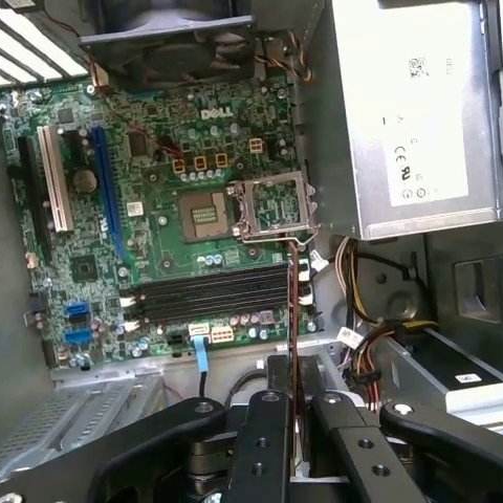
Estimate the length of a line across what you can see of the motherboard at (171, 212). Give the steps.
True size ≈ 24.9 cm
Edges: (22, 232), (312, 194)
Apparent size = √((312 - 22)² + (232 - 194)²) = 292 px
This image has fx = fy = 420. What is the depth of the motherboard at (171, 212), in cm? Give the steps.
Depth = focal length · true size / apparent size = 420 · 24.9 / 292 = 35.8 cm
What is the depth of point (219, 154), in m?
0.35
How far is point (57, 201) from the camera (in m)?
0.34
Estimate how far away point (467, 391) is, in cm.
23.2
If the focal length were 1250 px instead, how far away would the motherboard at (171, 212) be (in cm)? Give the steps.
Depth = focal length · true size / apparent size = 1250 · 24.9 / 292 = 106.6 cm
